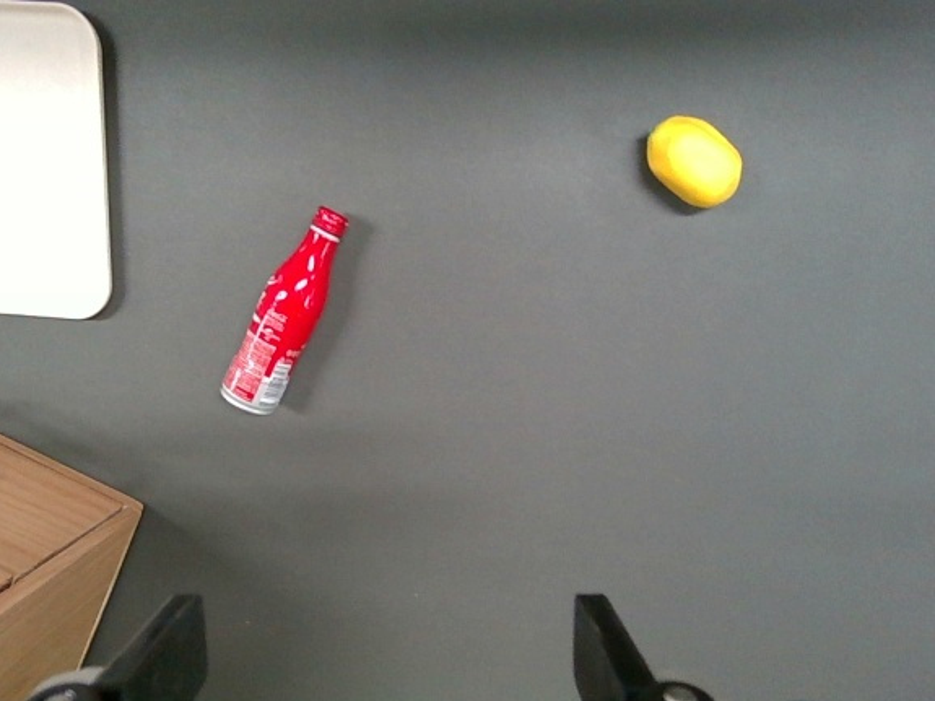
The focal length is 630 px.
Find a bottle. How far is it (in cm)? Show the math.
Position in the image: (290, 308)
Opposite edges: (242, 407), (335, 212)
Apparent size = √((335 − 242)² + (407 − 212)²) = 216 px
Real size ≈ 18.4 cm
Depth = focal length × real size / apparent size = 630 × 18.4 / 216 = 53.7 cm
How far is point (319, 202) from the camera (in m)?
0.549
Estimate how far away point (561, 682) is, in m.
0.632
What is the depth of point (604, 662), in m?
0.109
